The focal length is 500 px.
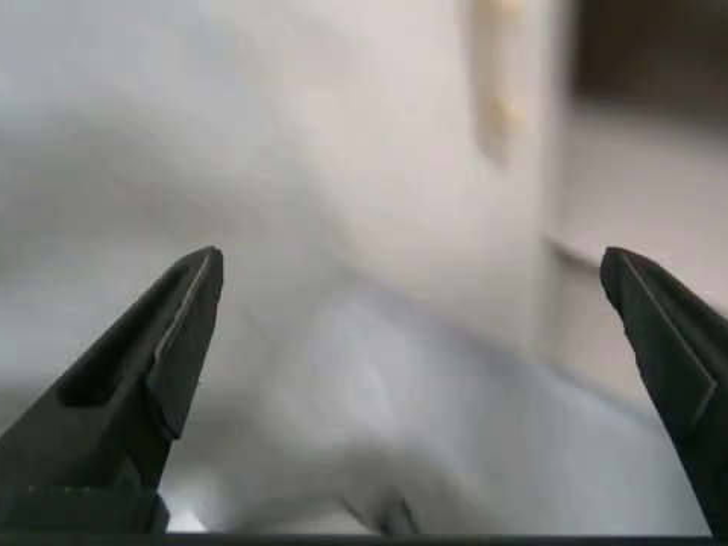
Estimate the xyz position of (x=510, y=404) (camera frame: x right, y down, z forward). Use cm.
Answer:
(24.7, 22.1, 82.4)

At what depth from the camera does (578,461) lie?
753mm

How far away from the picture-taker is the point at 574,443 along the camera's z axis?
2.514ft

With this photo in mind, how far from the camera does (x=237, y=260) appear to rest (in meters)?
0.79

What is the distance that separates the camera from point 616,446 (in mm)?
740

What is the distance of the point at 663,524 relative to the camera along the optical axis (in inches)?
26.88

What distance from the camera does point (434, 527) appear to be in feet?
2.61

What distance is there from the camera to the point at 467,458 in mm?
817

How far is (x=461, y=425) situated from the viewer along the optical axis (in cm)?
84.0

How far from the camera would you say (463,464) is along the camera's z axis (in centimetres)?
81.7
